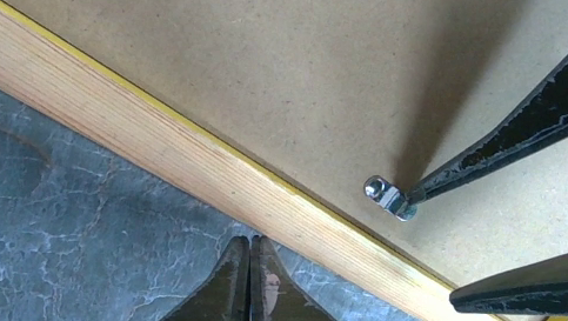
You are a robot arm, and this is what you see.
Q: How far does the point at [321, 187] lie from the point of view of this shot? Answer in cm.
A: Roughly 15.4 cm
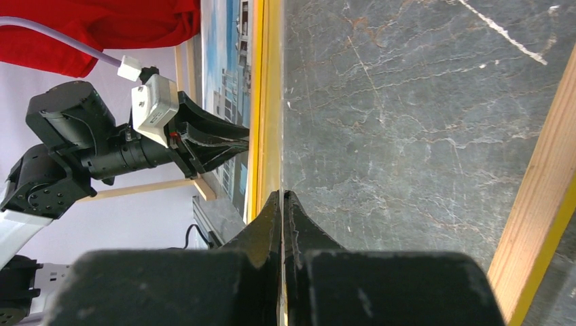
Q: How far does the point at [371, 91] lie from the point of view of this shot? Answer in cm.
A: Roughly 23.0 cm
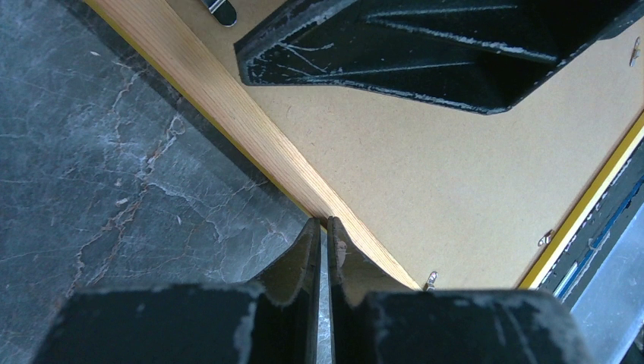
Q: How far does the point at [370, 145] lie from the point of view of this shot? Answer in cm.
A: Roughly 16.3 cm
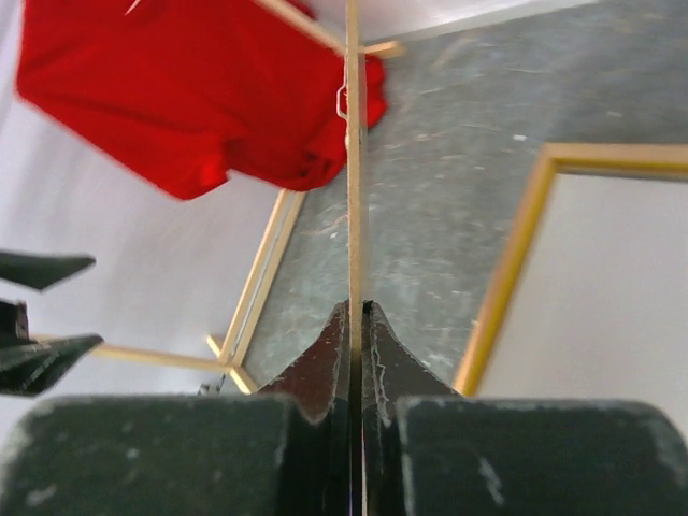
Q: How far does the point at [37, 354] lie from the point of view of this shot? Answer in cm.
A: Roughly 41.6 cm
